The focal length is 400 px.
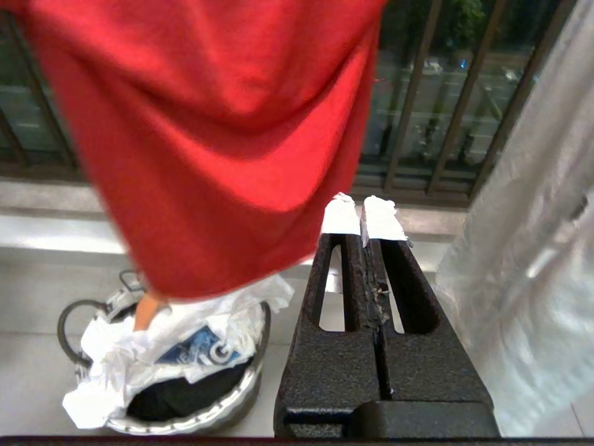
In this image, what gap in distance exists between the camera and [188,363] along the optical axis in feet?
2.51

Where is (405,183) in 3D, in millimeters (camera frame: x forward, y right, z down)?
(1147, 312, -114)

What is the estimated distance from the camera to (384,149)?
108.0 cm

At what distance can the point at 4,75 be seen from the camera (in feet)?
3.41

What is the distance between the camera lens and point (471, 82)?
912 mm

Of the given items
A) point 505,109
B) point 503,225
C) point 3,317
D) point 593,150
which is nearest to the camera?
point 593,150

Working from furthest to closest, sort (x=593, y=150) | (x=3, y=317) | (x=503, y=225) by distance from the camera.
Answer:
1. (x=3, y=317)
2. (x=503, y=225)
3. (x=593, y=150)

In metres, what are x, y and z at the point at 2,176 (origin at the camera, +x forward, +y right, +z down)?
(1.237, -0.871, -0.136)

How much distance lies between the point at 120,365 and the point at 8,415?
22.17 inches

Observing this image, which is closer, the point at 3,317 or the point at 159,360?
the point at 159,360

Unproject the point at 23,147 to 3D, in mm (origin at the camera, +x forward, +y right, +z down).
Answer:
(1212, -793, -218)

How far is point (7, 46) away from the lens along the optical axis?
97.5cm

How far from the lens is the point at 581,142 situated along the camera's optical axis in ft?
1.46

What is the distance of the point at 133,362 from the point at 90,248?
70.0cm

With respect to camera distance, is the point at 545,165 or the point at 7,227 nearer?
the point at 545,165

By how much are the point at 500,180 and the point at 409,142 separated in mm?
462

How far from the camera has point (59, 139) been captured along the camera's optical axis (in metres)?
1.15

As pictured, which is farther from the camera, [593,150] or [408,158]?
[408,158]

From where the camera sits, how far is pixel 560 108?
1.602 ft

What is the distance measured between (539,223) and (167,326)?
68.7cm

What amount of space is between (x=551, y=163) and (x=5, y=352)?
1.42 metres

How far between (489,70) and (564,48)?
17.14 inches

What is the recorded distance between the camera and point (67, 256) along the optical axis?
1372mm
